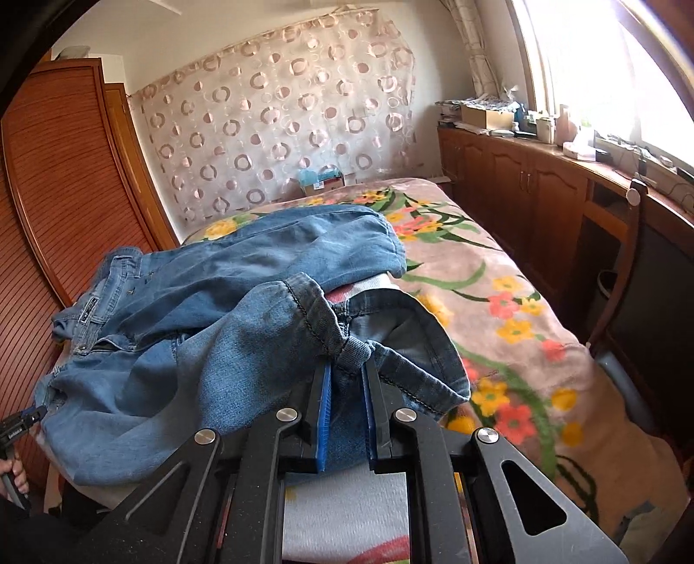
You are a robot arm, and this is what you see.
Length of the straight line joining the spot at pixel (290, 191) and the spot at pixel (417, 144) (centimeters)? About 106.4 centimeters
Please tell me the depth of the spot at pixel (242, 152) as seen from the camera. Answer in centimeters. About 182.3 centimeters
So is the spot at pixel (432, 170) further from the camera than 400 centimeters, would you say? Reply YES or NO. NO
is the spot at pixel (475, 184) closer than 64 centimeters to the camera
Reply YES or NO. NO
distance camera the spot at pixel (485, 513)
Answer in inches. About 1.7 inches
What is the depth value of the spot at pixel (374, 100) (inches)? About 64.1 inches
